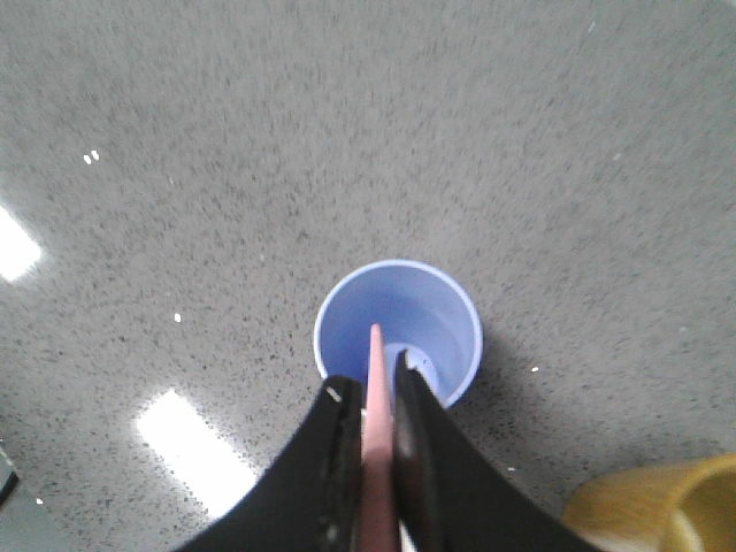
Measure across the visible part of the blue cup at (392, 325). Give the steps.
Real size ~ 7.7 cm
Endpoints: (320, 309), (481, 345)
Size in the image = sqrt((481 - 320)**2 + (345 - 309)**2) = 165 px
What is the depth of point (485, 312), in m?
0.38
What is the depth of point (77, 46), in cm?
49.2
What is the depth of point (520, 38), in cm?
47.3
